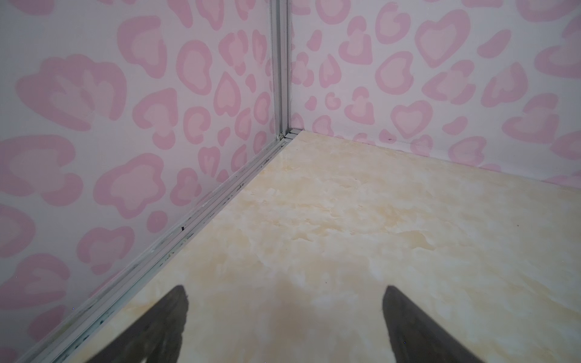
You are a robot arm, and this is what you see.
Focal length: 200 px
Of the surface at (x=83, y=37) and the surface at (x=210, y=76), the lower depth value goes to the surface at (x=83, y=37).
Measured from the camera, the surface at (x=247, y=313) is 202 millimeters away.
The surface at (x=346, y=258) is at a depth of 246 millimeters.
